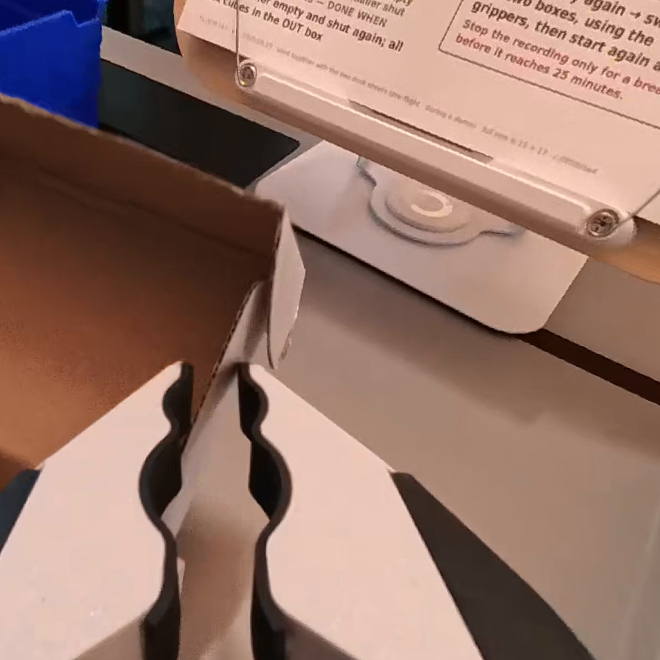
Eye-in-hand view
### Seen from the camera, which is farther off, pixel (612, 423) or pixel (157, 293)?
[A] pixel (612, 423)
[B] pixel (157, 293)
A

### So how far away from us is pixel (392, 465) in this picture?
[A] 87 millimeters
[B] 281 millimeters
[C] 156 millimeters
B

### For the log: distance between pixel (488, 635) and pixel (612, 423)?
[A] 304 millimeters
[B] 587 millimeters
A

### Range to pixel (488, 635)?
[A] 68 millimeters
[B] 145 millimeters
A

